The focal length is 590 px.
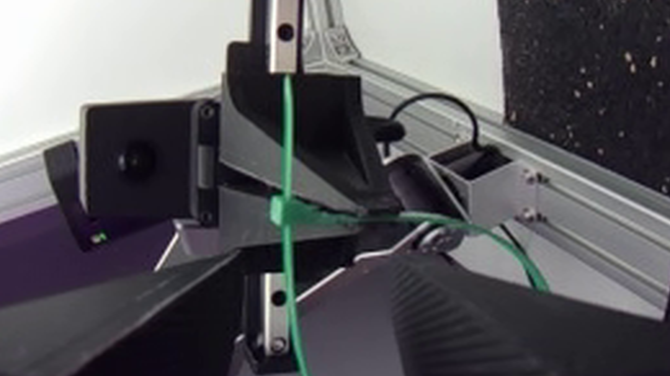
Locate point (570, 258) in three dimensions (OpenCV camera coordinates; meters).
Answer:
(0.225, 0.072, 0.529)

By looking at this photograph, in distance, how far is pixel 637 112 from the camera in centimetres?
38.1

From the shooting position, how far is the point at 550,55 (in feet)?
1.456

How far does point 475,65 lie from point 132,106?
1.379 feet

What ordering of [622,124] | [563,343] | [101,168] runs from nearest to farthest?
[563,343] → [101,168] → [622,124]

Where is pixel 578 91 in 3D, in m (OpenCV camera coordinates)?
(0.191, -0.072, 0.428)

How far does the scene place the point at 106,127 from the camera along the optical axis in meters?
0.210

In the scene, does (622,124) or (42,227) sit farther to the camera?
(42,227)

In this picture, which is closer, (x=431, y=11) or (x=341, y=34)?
(x=431, y=11)

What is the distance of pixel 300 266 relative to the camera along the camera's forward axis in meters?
0.207

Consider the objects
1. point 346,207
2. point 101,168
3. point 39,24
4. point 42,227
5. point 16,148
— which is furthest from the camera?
point 42,227

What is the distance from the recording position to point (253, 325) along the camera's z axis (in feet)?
0.745

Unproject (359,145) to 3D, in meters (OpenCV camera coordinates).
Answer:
(0.008, -0.014, 0.188)

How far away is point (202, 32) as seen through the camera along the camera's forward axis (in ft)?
2.501

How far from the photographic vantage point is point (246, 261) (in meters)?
0.193

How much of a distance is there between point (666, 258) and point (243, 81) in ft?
1.102

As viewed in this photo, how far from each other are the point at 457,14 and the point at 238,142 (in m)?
0.436

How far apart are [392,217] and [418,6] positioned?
525 millimetres

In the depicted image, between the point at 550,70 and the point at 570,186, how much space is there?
0.096 m

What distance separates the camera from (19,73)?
676mm

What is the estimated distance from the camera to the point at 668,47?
0.333 meters

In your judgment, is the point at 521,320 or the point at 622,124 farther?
the point at 622,124

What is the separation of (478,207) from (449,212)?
0.092ft
